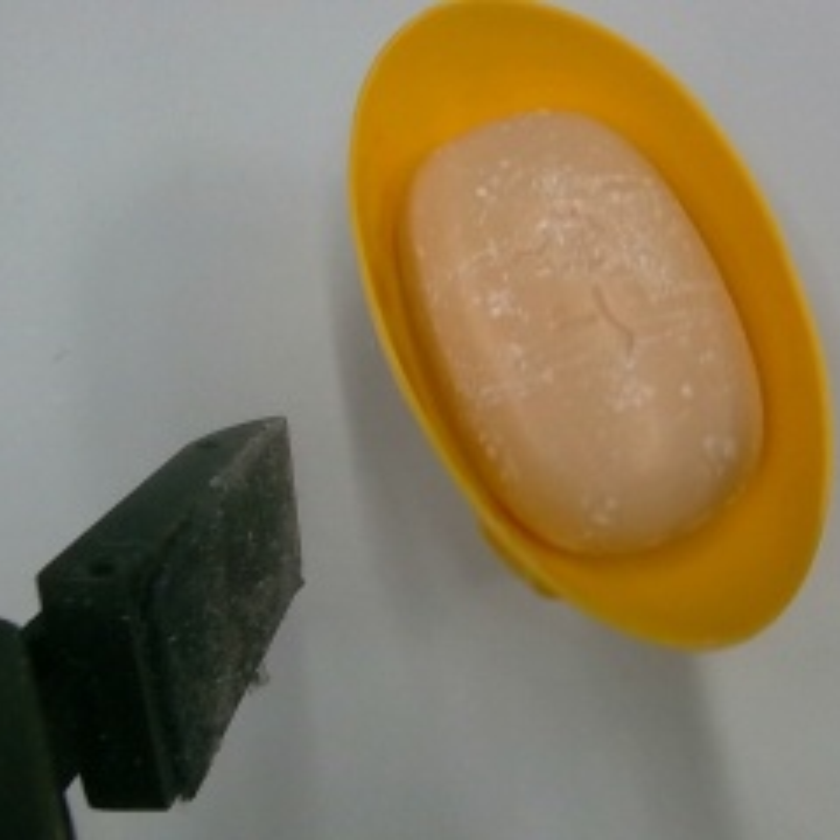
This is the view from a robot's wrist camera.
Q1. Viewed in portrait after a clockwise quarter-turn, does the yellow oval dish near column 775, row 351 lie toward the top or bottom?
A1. Bottom

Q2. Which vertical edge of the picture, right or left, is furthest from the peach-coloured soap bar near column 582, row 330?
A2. Left

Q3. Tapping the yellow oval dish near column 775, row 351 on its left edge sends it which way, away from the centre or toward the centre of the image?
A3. Away from the centre

